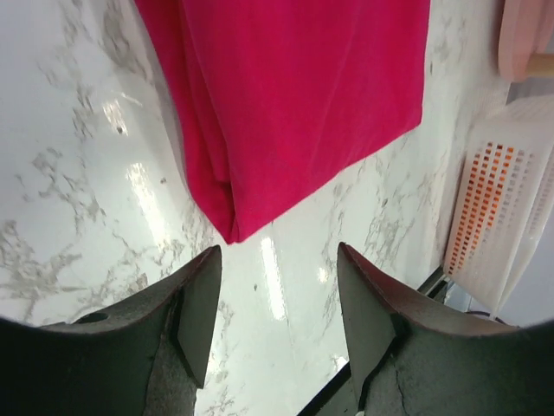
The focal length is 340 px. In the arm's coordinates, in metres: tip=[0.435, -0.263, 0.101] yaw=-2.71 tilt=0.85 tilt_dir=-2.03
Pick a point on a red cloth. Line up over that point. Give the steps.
Red cloth: pixel (289, 90)
Where the gripper would land: (185, 200)
Offset right in the image ≈ 0.048 m
Offset up in the image ≈ 0.064 m
Image right, in the arm's axes = (cos(yaw), sin(yaw)) = (cos(-2.71), sin(-2.71)) = (-0.908, -0.418)
Image up, in the arm's axes = (-sin(yaw), cos(yaw)) = (0.418, -0.908)
Move = offset right · image right + offset up · image up = 0.048 · (-0.908, -0.418) + 0.064 · (0.418, -0.908) = (-0.017, -0.078) m
Target = tip + move = (0.435, -0.263) + (-0.017, -0.078) = (0.418, -0.341) m
Length of the move = √((-0.017)² + (-0.078)²) = 0.080 m
Lined up before moving (within 0.02 m)? 0.080 ≥ 0.02, so no
